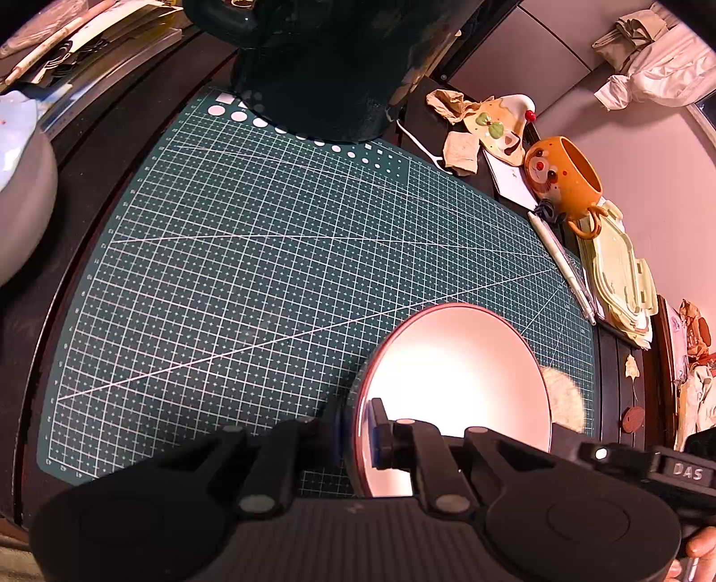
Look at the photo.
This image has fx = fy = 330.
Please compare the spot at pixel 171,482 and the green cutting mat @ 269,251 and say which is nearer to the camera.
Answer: the spot at pixel 171,482
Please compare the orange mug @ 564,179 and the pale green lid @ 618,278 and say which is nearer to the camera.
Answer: the orange mug
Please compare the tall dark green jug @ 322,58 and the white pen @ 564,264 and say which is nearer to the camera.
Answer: the tall dark green jug
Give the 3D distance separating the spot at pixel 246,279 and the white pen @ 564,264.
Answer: 31.6 cm
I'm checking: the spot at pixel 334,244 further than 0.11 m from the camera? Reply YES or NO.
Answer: YES
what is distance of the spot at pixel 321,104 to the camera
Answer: 19.4 cm
